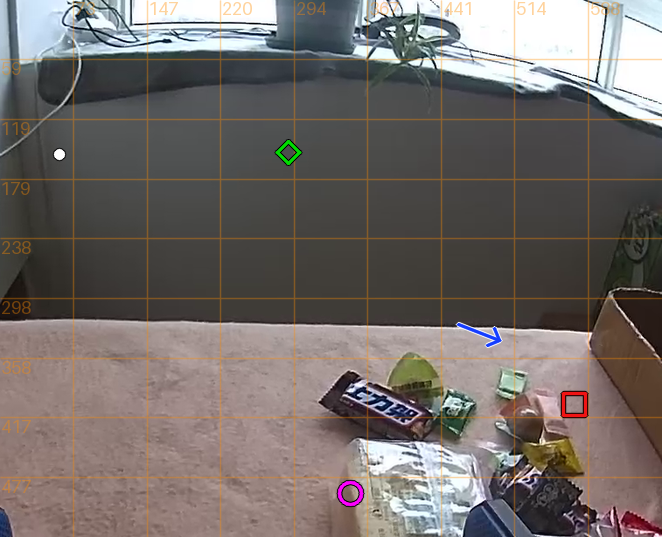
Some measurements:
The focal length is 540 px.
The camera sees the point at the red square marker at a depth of 16.0 inches.
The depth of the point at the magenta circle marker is 10.3 inches.
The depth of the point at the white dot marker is 29.1 inches.
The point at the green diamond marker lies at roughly 31.9 inches from the camera.
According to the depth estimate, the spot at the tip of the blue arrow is 18.6 inches from the camera.
